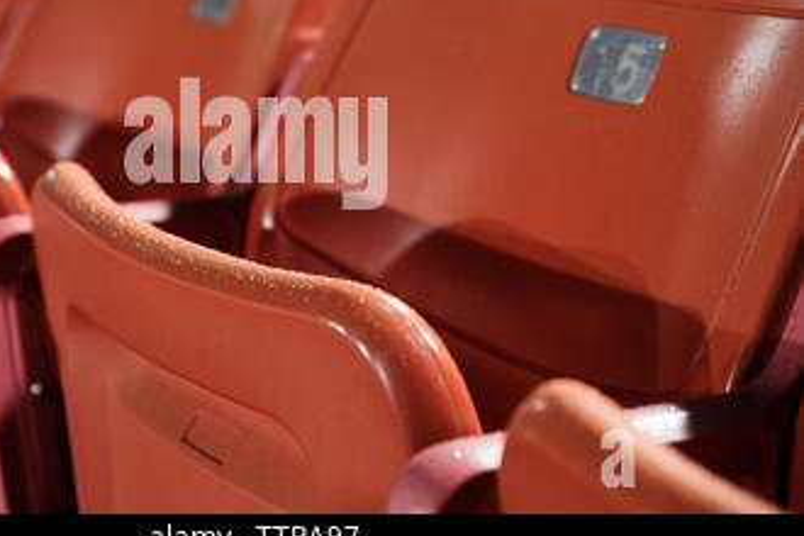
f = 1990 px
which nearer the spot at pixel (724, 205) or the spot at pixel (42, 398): The spot at pixel (724, 205).
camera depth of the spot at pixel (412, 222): 1.4 m.
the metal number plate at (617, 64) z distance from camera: 1.3 m.
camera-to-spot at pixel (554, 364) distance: 1.2 m.
